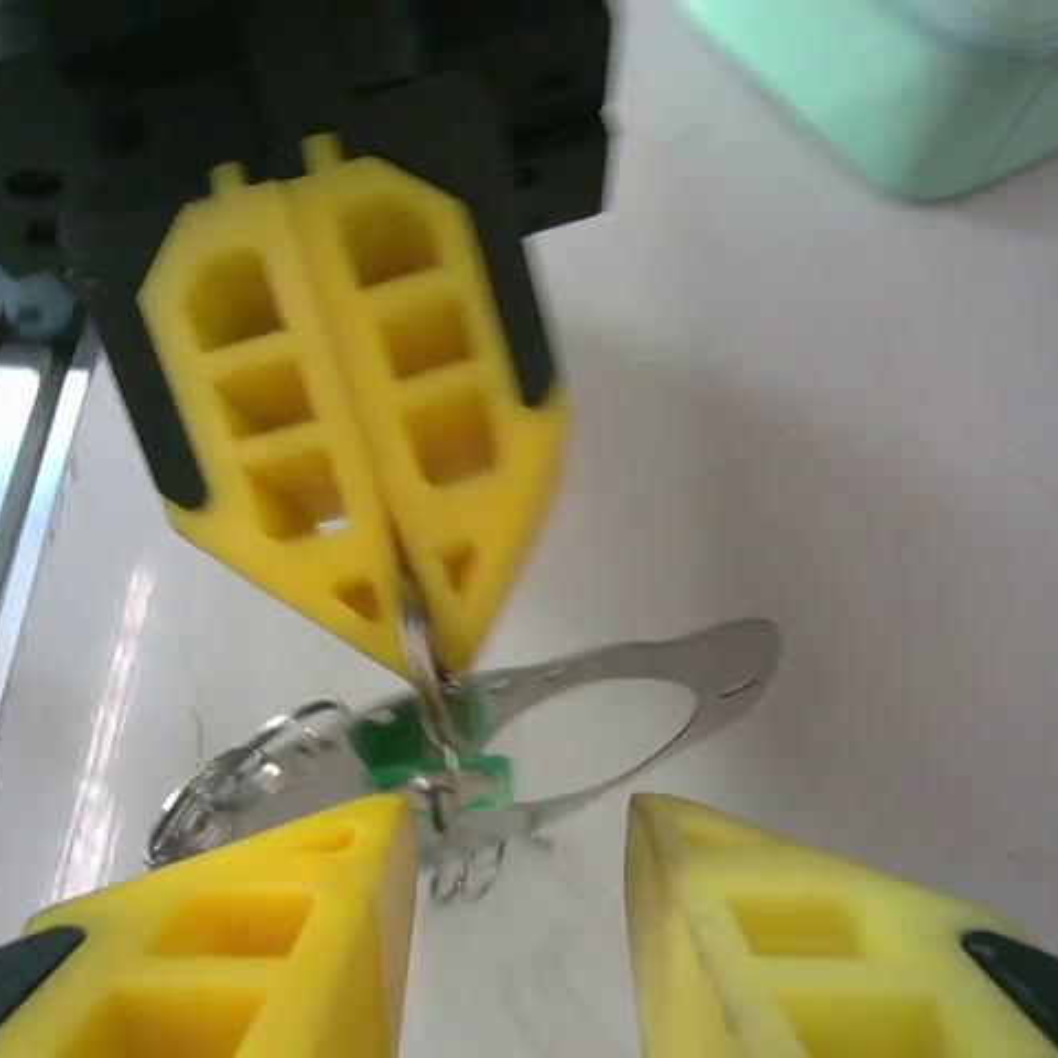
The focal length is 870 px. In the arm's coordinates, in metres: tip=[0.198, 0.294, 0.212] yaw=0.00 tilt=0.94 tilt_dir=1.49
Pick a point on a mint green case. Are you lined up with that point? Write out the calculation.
Mint green case: at (937, 98)
Going straight down, the gripper lands at: (442, 921)
Error right in the picture ≈ 0.207 m
Error up in the picture ≈ 0.340 m
Picture right, in the arm's axes = (cos(yaw), sin(yaw)) = (cos(0.00), sin(0.00)) = (1.000, 0.000)
Picture up, in the arm's axes = (-sin(yaw), cos(yaw)) = (0.000, 1.000)
Move = error right × picture right + error up × picture up = 0.207 × (1.000, 0.000) + 0.340 × (0.000, 1.000) = (0.207, 0.340) m
New position = tip + move = (0.198, 0.294) + (0.207, 0.340) = (0.405, 0.634) m
Length of the move = √(0.207² + 0.340²) = 0.398 m
Lined up (within 0.02 m)? 0.398 ≥ 0.02, so no
